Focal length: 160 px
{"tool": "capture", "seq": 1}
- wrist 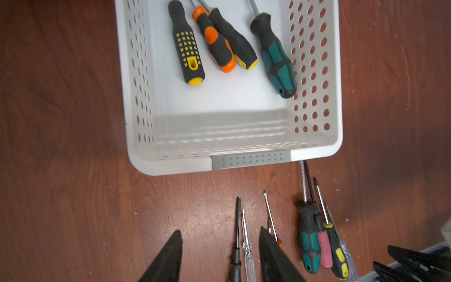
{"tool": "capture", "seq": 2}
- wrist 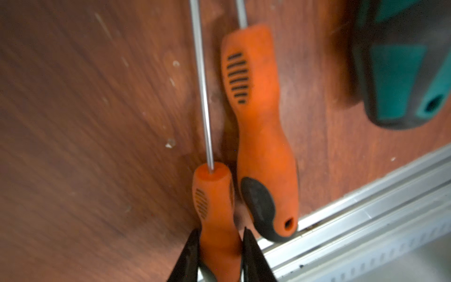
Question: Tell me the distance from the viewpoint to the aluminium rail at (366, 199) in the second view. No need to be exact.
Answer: around 5 in

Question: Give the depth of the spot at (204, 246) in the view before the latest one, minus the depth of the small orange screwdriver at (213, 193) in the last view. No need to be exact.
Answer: 6 in

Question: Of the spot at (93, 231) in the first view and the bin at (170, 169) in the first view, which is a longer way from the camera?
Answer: the spot at (93, 231) in the first view

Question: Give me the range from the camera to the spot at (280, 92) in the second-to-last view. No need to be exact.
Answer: around 9 in

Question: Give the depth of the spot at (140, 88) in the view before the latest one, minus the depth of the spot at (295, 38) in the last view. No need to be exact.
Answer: 4 in

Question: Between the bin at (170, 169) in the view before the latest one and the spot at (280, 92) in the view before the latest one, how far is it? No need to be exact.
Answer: around 7 in

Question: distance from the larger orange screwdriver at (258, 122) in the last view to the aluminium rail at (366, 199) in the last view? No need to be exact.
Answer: around 5 in

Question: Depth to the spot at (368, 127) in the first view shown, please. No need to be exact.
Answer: around 11 in

